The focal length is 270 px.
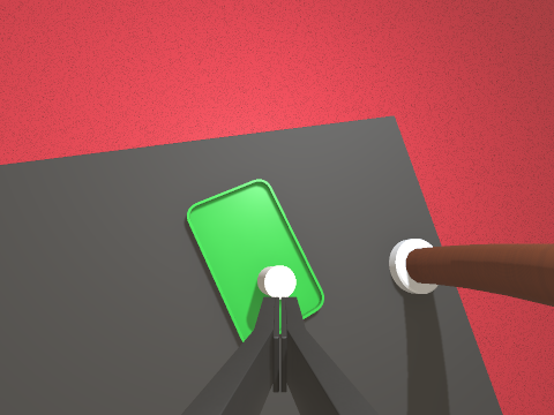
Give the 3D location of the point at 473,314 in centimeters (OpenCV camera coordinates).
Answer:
(90.7, 49.2, 120.9)

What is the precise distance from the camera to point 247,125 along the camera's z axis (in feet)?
3.867

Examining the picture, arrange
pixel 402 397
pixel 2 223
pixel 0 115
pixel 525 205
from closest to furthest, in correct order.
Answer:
pixel 2 223 → pixel 402 397 → pixel 0 115 → pixel 525 205

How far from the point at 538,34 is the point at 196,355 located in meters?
2.829

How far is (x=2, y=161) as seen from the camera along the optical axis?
3.101ft

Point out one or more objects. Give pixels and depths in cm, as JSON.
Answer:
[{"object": "tray", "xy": [249, 246], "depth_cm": 39.7}, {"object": "cylinder", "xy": [276, 281], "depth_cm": 33.5}]

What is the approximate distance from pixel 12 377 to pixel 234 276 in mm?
264

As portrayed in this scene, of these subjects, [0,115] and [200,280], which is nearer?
[200,280]

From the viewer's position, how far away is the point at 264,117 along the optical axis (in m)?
1.207

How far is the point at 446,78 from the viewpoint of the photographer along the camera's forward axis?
1524mm

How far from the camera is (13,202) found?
34.9 cm

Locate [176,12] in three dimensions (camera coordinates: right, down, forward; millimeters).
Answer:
(-456, -885, 1231)

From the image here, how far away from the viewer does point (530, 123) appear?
1599 millimetres

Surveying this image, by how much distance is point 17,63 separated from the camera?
1.030 m

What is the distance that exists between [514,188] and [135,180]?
1.847m

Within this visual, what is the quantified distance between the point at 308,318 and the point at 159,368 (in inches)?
8.04

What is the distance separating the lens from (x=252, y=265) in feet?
1.284
